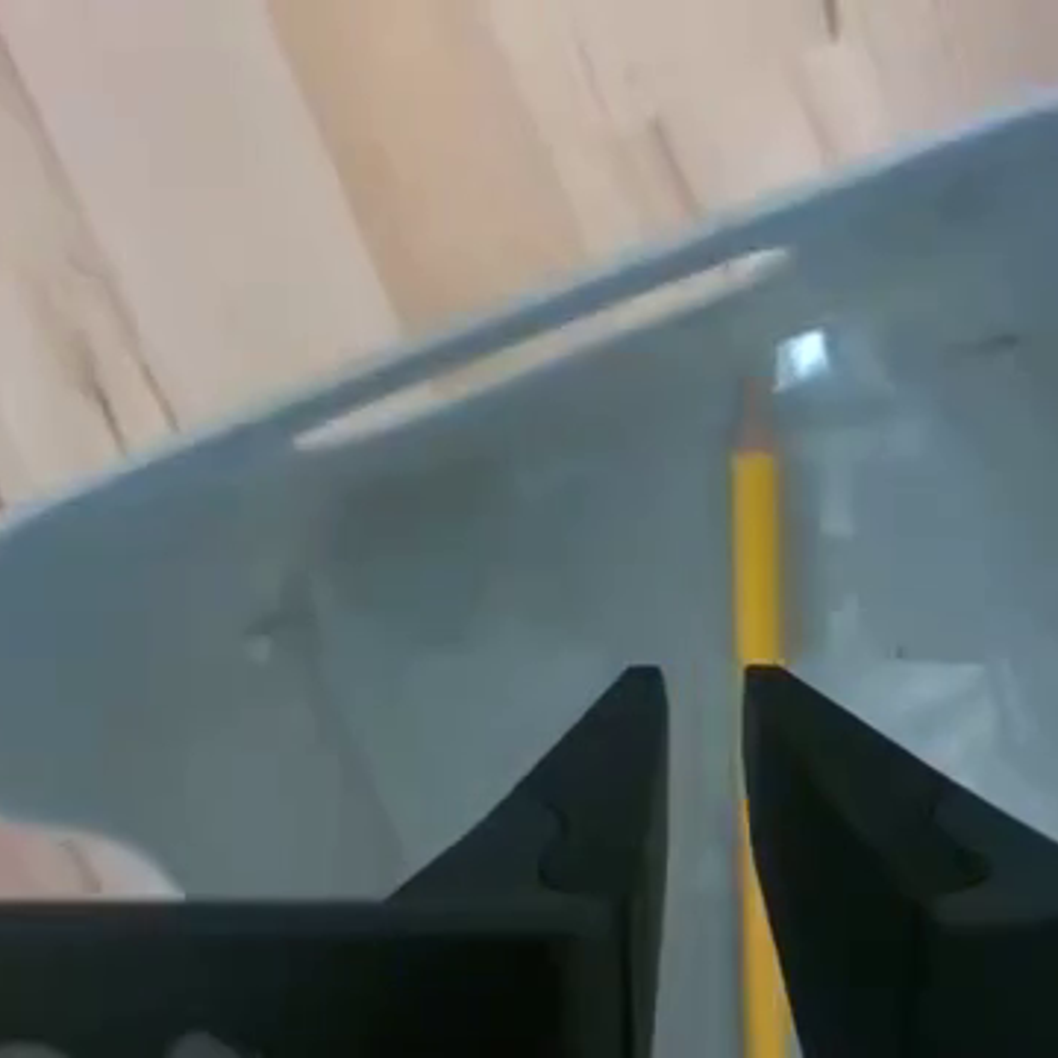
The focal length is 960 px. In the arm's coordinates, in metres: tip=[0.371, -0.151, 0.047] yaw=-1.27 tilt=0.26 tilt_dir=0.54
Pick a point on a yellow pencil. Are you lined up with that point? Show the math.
Yellow pencil: pixel (756, 592)
Where the gripper would land: (692, 602)
Error right in the image ≈ 0.010 m
Error up in the image ≈ 0.003 m
Image right, in the arm's axes = (cos(yaw), sin(yaw)) = (cos(-1.27), sin(-1.27)) = (0.296, -0.955)
Image up, in the arm's axes = (-sin(yaw), cos(yaw)) = (0.955, 0.296)
Move = error right × image right + error up × image up = 0.010 × (0.296, -0.955) + 0.003 × (0.955, 0.296) = (0.006, -0.009) m
Goal = tip + move = (0.371, -0.151) + (0.006, -0.009) = (0.377, -0.160) m
Length of the move = √(0.006² + (-0.009)²) = 0.011 m
Lined up (within 0.02 m)? 0.011 < 0.02, so yes
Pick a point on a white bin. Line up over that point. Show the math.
White bin: pixel (142, 559)
Where the gripper would land: (692, 602)
Error right in the image ≈ -0.068 m
Error up in the image ≈ 0.014 m
Image right, in the arm's axes = (cos(yaw), sin(yaw)) = (cos(-1.27), sin(-1.27)) = (0.296, -0.955)
Image up, in the arm's axes = (-sin(yaw), cos(yaw)) = (0.955, 0.296)
Move = error right × image right + error up × image up = -0.068 × (0.296, -0.955) + 0.014 × (0.955, 0.296) = (-0.007, 0.069) m
Goal = tip + move = (0.371, -0.151) + (-0.007, 0.069) = (0.364, -0.082) m
Length of the move = √((-0.007)² + 0.069²) = 0.069 m
Lined up before the move (within 0.02 m)? 0.069 ≥ 0.02, so no
